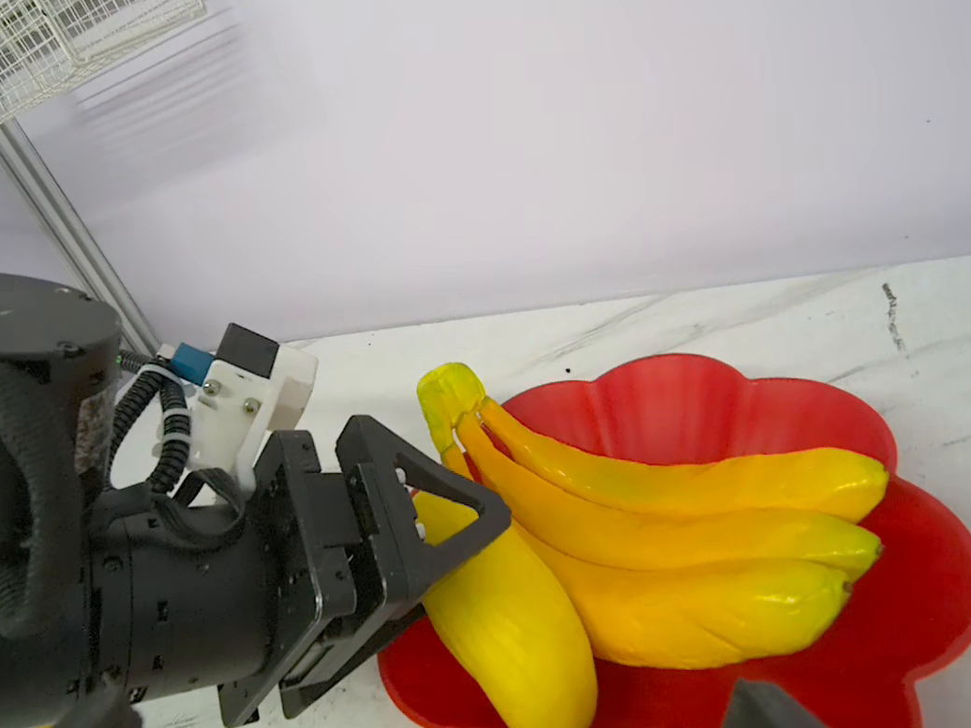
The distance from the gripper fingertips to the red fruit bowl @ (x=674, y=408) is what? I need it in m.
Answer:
0.316 metres.
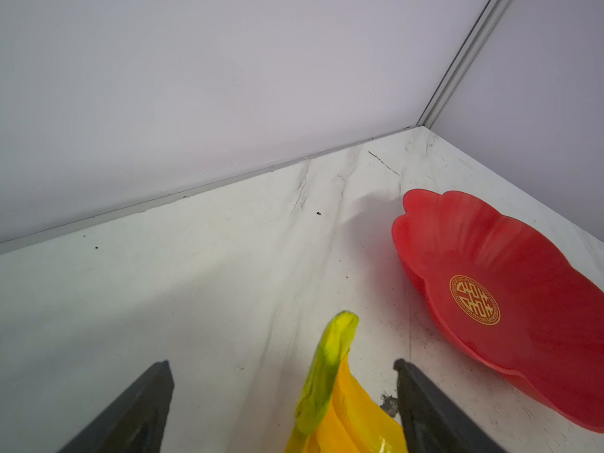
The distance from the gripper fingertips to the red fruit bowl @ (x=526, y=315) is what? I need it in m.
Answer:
0.354 metres.
